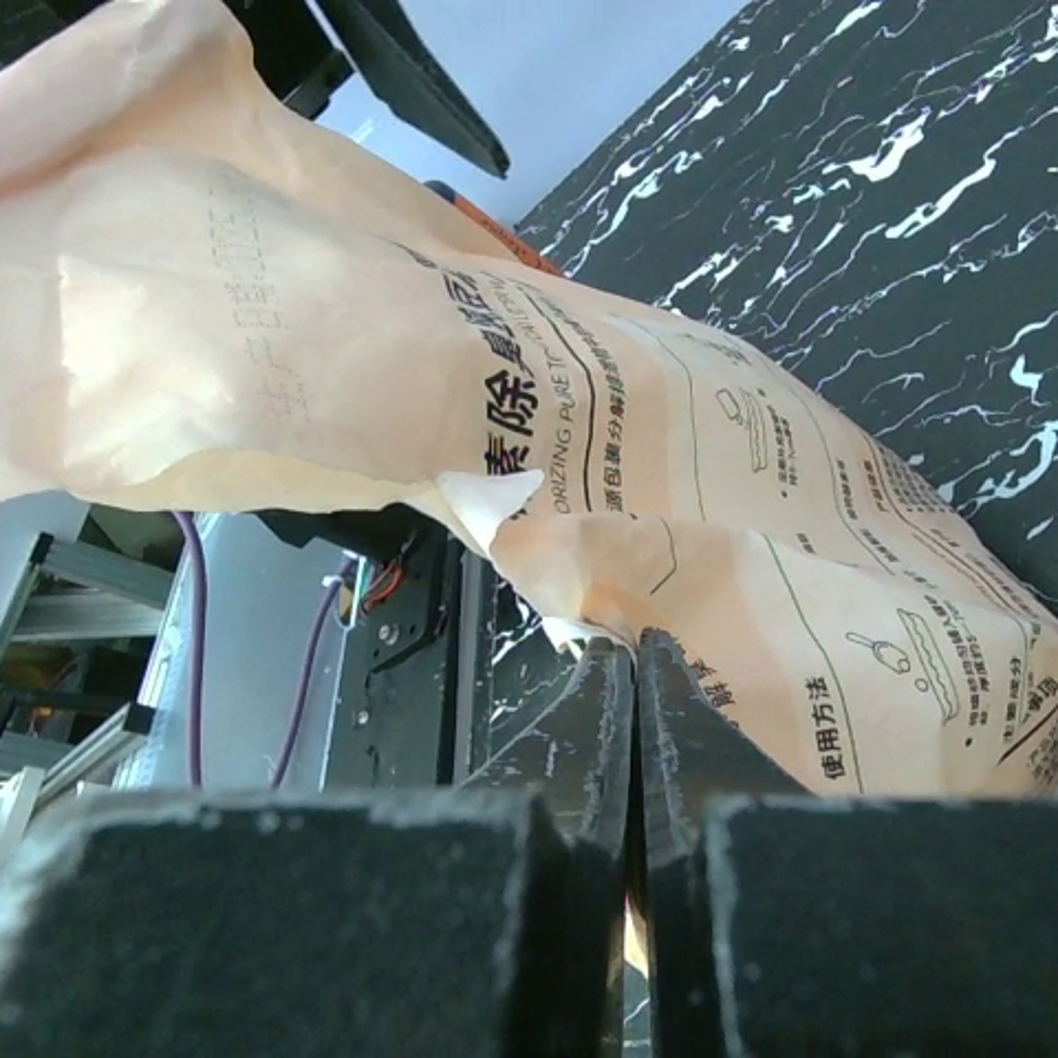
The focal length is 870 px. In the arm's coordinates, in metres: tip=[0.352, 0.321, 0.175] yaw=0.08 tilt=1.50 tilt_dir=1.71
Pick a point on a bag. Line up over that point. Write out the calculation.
Bag: pixel (208, 309)
Going straight down, the gripper lands at: (639, 650)
Gap right in the picture ≈ -0.021 m
Gap up in the picture ≈ 0.037 m
Picture right, in the arm's axes = (cos(yaw), sin(yaw)) = (cos(0.08), sin(0.08)) = (0.997, 0.080)
Picture up, in the arm's axes = (-sin(yaw), cos(yaw)) = (-0.080, 0.997)
Move = gap right × picture right + gap up × picture up = -0.021 × (0.997, 0.080) + 0.037 × (-0.080, 0.997) = (-0.024, 0.035) m
New position = tip + move = (0.352, 0.321) + (-0.024, 0.035) = (0.328, 0.356) m
Length of the move = √((-0.024)² + 0.035²) = 0.042 m
Lined up to begin with (within 0.02 m)? 0.042 ≥ 0.02, so no
